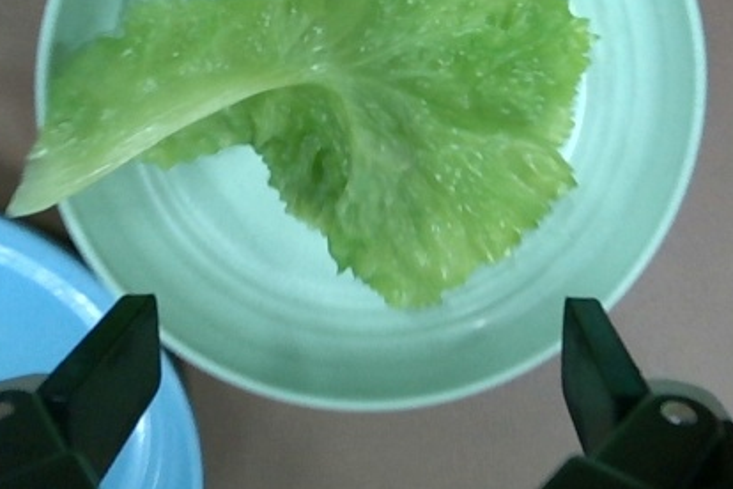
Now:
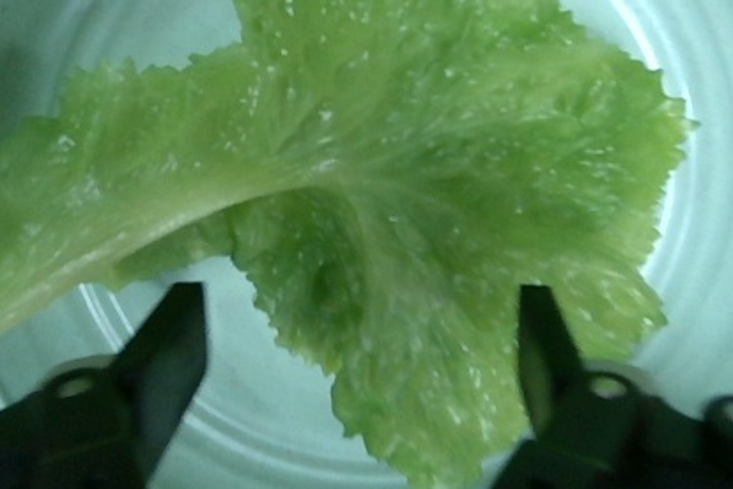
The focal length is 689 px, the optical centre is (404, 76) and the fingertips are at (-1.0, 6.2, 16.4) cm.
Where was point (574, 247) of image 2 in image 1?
[507, 130]
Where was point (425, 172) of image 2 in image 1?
[394, 73]
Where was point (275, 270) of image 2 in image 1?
[284, 155]
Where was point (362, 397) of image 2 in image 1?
[349, 236]
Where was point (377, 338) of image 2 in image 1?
[358, 190]
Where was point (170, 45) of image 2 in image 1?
out of view
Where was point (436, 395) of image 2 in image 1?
[405, 239]
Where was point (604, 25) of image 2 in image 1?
out of view
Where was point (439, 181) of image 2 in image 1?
[405, 80]
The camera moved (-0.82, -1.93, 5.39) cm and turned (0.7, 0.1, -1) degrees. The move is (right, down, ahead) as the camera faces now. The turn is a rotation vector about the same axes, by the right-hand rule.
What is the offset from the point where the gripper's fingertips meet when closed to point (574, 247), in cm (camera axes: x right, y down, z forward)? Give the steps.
Match in image 1: (507, 130)
Lens distortion: small
With the camera's turn undone = (507, 130) rotated by (-0.7, -0.1, 1) degrees = (505, 140)
Shift in y = 140 - 247 = -107 px
Pixels from centre = 140 - 76 = 64 px
Depth = (focal length * move down - pixels from centre * move ahead) / shift = (689 * (-1.93) - 64 * 5.39) / (-107) = (-1329.77 - 344.96) / (-107) = -1674.73 / (-107) = 15.7 cm
Right of the camera = (x - centre x) * depth / focal length = (574 - 404) * 15.7 / 689 = 3.9 cm
Down from the camera = (y - centre y) * depth / focal length = (247 - 76) * 15.7 / 689 = 3.9 cm
From the fingertips = (right, down, depth) - fingertips = (3.9, 3.9, 15.7) - (-1.0, 6.2, 16.4) = (4.9, -2.3, -0.7) cm
Between the fingers? no
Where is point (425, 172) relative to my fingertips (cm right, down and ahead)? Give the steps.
Match in image 1: (394, 73)
Lens distortion: small
With the camera's turn undone = (394, 73) rotated by (-0.7, -0.1, 1) degrees = (393, 81)
Shift in y = 81 - 172 = -91 px
Pixels from centre = 81 - 76 = 5 px
Depth = (focal length * move down - pixels from centre * move ahead) / shift = (689 * (-1.93) - 5 * 5.39) / (-91) = (-1329.77 - 26.95) / (-91) = -1356.72 / (-91) = 14.9 cm
Right of the camera = (x - centre x) * depth / focal length = (425 - 404) * 14.9 / 689 = 0.5 cm
Down from the camera = (y - centre y) * depth / focal length = (172 - 76) * 14.9 / 689 = 2.1 cm
From the fingertips = (right, down, depth) - fingertips = (0.5, 2.1, 14.9) - (-1.0, 6.2, 16.4) = (1.5, -4.1, -1.5) cm
Between the fingers? no
